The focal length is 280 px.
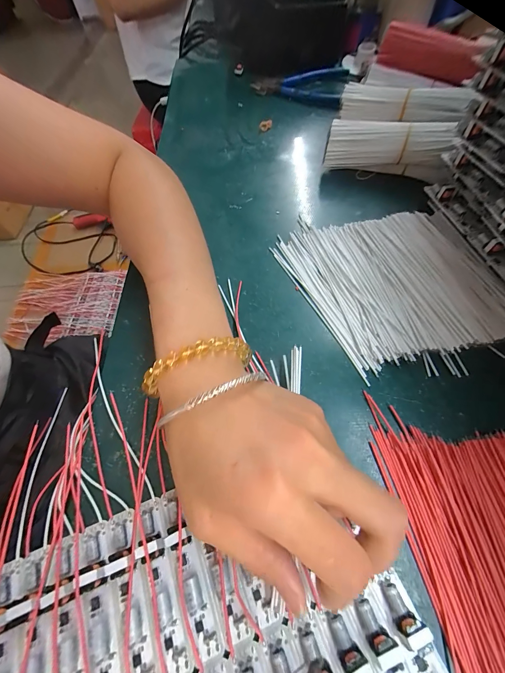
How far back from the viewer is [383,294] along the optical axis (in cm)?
22.1

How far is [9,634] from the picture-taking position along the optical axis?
0.137m

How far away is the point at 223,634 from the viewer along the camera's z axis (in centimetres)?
13.4

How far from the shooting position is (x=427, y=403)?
186 millimetres

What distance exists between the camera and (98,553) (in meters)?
0.149

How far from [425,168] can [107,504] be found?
0.380 meters

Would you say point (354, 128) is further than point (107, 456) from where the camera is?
Yes

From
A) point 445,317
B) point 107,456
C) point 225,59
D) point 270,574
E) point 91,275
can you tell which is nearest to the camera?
point 270,574

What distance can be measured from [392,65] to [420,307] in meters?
0.255

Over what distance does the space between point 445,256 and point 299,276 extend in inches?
4.84

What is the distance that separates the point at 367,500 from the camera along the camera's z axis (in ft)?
0.353

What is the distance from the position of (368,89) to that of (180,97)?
65.2 cm

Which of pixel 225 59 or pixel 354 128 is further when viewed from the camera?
pixel 225 59

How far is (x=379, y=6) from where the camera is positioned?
30.4 centimetres

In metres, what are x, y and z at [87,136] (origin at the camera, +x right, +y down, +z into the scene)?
(-0.125, -0.152, 0.213)

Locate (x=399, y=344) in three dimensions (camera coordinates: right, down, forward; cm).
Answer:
(10.6, 0.6, 20.2)

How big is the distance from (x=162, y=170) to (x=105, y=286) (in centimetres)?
46.9

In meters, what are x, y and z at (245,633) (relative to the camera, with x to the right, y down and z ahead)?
(-0.004, 0.142, 0.134)

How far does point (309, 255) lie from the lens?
257 millimetres

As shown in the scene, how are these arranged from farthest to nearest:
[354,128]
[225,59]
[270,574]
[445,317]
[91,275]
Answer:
[91,275] → [225,59] → [354,128] → [445,317] → [270,574]

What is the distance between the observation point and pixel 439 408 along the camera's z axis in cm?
18.4

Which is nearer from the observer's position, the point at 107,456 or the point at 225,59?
the point at 107,456

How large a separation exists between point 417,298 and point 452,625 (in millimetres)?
188
